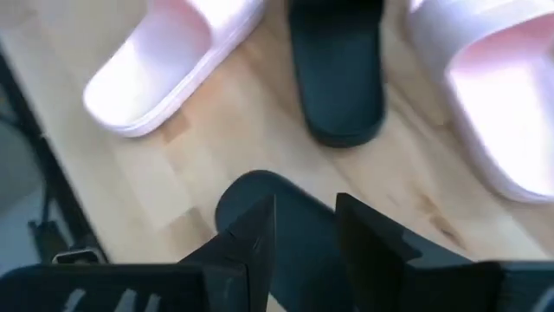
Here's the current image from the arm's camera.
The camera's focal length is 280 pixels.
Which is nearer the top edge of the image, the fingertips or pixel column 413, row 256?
the fingertips
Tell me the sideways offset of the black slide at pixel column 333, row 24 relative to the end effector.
right by 1.5 inches
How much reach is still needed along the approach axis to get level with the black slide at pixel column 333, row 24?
about 7.9 inches
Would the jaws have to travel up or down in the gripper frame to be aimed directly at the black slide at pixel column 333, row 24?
up
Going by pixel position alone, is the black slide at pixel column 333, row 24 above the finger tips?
yes
